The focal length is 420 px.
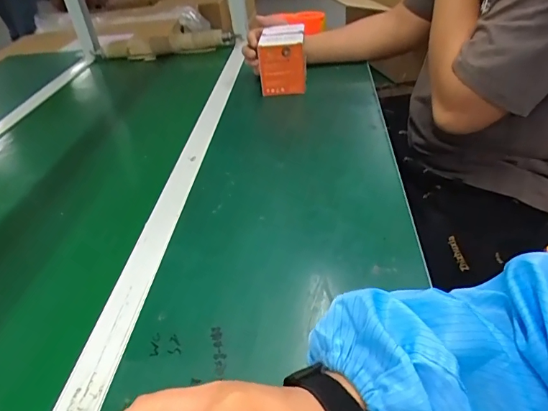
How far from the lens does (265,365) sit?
0.375 m

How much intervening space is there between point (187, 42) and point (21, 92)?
24.92 inches

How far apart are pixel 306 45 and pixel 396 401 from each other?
1.008m

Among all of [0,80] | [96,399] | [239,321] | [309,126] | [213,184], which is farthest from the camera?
[0,80]

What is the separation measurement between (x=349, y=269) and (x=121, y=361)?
244 mm

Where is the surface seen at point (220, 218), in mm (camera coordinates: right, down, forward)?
(-71, 18, 562)

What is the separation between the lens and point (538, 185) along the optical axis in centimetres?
69.4

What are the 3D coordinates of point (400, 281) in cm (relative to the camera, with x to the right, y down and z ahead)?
(13.4, 8.0, 44.6)

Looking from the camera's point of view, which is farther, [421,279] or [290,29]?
[290,29]

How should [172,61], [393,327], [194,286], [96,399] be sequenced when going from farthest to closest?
[172,61], [194,286], [96,399], [393,327]

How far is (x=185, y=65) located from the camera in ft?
3.803

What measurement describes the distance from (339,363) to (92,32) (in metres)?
1.239

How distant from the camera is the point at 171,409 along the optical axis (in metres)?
0.230

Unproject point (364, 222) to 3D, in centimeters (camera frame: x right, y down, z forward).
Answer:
(11.4, 2.1, 53.0)

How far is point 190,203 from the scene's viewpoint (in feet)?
1.908

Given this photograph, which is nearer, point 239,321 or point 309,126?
point 239,321

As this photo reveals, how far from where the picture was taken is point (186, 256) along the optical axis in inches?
20.02

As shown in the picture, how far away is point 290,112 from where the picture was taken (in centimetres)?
82.8

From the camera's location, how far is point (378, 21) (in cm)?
90.7

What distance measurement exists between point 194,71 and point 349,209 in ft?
2.553

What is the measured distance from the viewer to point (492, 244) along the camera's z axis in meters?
0.735

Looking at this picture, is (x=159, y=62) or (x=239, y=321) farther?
(x=159, y=62)

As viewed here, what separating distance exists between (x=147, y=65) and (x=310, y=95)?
0.559 meters
